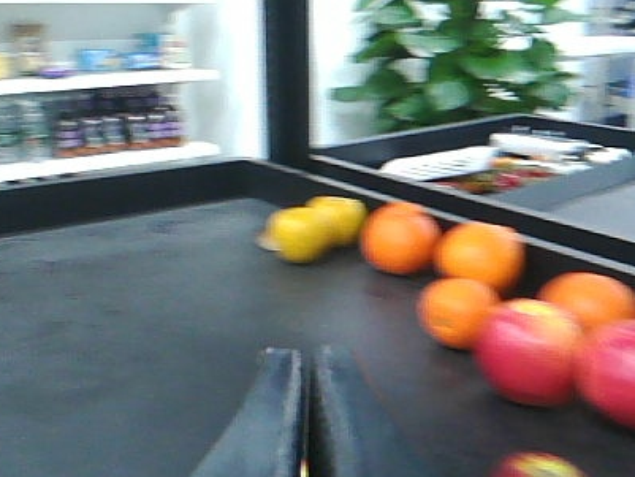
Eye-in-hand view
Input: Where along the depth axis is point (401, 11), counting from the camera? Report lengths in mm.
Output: 2741 millimetres
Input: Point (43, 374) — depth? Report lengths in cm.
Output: 75.7 centimetres
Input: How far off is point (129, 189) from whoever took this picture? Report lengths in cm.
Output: 128.3 centimetres
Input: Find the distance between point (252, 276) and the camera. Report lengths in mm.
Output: 1034 millimetres
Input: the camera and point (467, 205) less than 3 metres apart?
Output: yes
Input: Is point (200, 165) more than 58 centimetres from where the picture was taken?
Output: yes
